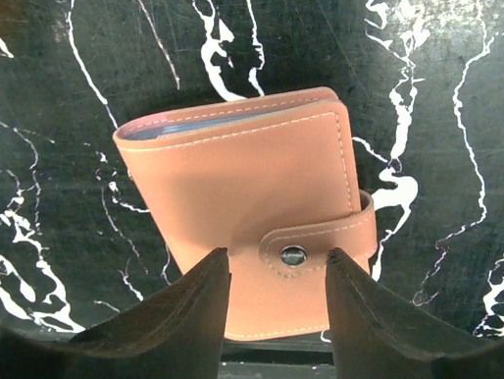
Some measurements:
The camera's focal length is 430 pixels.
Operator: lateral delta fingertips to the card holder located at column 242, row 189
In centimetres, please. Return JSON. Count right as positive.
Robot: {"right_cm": -1}
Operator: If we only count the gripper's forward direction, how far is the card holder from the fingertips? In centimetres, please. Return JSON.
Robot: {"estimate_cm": 1}
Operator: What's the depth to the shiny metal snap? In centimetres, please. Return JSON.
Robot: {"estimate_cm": 15}
